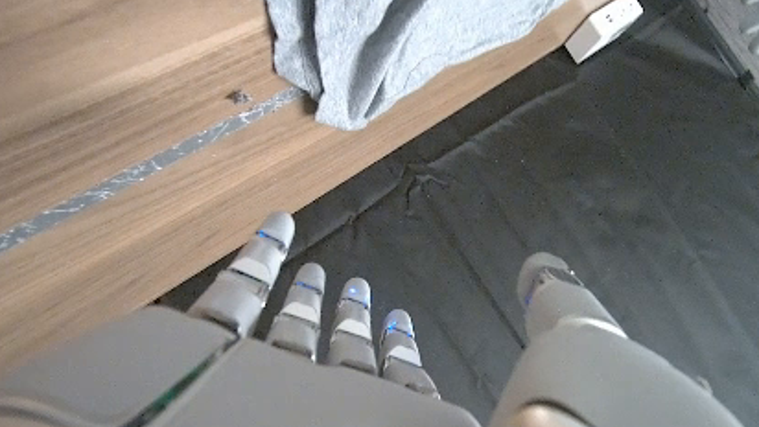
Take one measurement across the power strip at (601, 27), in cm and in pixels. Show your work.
Actual size ~ 16.6 cm
Opposite edges: (568, 50), (638, 3)
Apparent size = sqrt((638 - 568)**2 + (50 - 3)**2) = 84 px
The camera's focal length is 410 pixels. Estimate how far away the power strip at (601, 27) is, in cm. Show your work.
Distance from the camera = focal length * actual size / apparent size = 410 * 16.6 / 84 = 81.0 cm
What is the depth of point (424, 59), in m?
0.38
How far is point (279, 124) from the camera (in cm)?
34.1
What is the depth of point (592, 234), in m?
0.68
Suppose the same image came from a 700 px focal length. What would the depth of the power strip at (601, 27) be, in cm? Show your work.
Distance from the camera = focal length * actual size / apparent size = 700 * 16.6 / 84 = 138.3 cm
